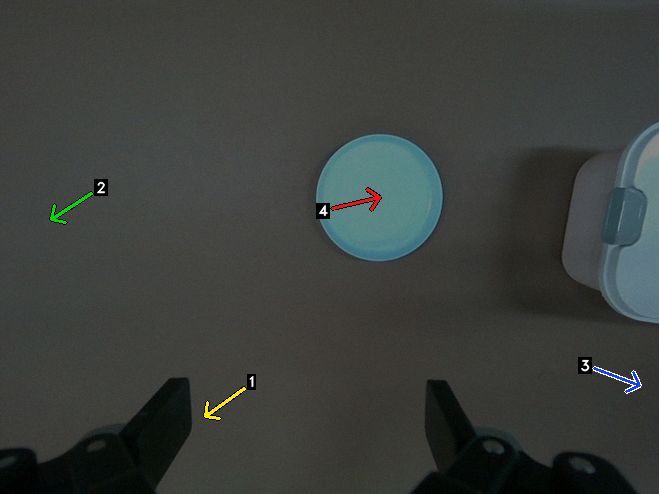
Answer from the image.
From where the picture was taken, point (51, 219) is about 0.614 m away.
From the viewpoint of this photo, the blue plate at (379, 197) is 0.600 m away.
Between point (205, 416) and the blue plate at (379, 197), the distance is 0.451 m.
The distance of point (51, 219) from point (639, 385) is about 0.967 m.
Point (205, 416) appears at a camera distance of 0.649 m.
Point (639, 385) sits 0.637 m from the camera.
